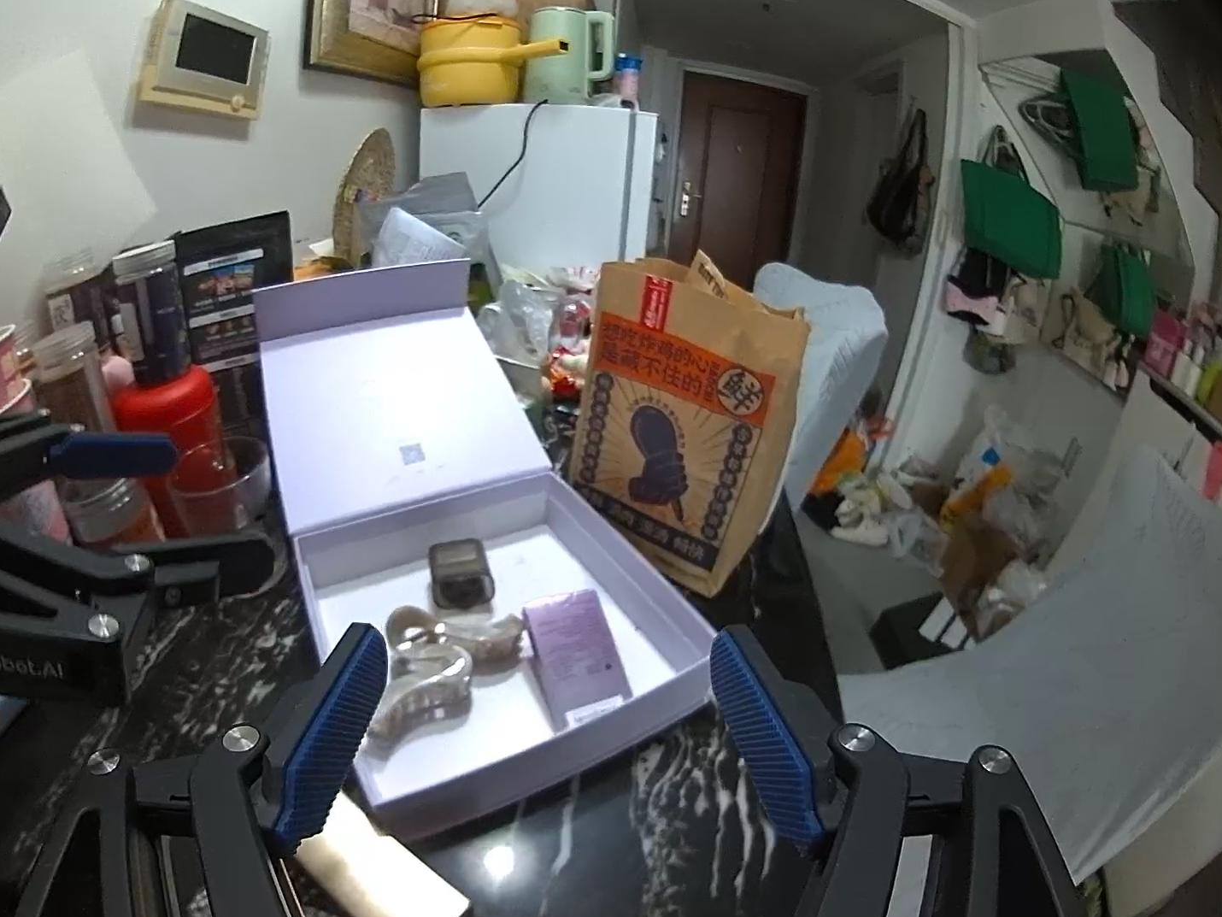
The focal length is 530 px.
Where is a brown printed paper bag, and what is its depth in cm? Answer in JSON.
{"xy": [695, 372], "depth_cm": 34.3}
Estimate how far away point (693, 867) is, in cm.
22.7
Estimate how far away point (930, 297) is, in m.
1.430
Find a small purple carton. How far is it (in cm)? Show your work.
Pixel: (576, 661)
Edges: (534, 670), (614, 642)
Span in pixels = √((614 - 534)² + (670 - 642)²) = 85 px
Actual span ≈ 5.3 cm
Depth = focal length · actual span / span in pixels = 530 · 5.3 / 85 = 33.0 cm
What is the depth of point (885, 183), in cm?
158.6
